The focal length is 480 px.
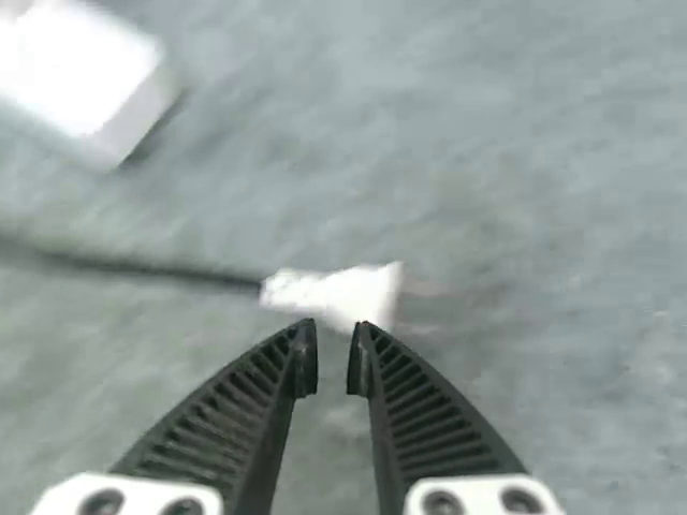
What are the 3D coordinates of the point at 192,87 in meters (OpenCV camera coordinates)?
(-0.053, -0.056, 0.158)

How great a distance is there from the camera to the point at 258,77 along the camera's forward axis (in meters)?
0.16

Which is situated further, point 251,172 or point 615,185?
point 615,185

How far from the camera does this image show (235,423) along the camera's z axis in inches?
3.52

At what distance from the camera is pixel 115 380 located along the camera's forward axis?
138mm

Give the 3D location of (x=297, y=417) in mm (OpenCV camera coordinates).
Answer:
(-17, 48, 147)

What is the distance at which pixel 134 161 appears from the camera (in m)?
0.15

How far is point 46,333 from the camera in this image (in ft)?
0.45

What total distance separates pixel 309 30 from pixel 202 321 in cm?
10.7

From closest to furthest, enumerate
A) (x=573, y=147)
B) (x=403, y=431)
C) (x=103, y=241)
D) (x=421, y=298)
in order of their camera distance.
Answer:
(x=403, y=431), (x=103, y=241), (x=421, y=298), (x=573, y=147)

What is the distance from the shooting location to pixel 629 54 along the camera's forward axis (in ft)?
0.67

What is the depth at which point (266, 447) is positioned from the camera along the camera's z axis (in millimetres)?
90

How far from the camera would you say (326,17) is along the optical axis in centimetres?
17.4

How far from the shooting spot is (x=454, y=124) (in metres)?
0.18

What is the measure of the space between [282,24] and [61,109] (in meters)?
0.08

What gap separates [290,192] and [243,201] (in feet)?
0.05

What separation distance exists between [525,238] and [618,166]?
0.05m

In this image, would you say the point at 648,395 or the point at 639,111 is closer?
the point at 648,395

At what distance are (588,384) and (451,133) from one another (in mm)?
102

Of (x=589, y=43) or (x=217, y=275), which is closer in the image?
(x=217, y=275)

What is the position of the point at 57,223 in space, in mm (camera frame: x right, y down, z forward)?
(-87, -10, 142)

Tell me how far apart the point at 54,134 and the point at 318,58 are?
88 mm

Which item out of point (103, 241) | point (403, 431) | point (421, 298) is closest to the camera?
point (403, 431)
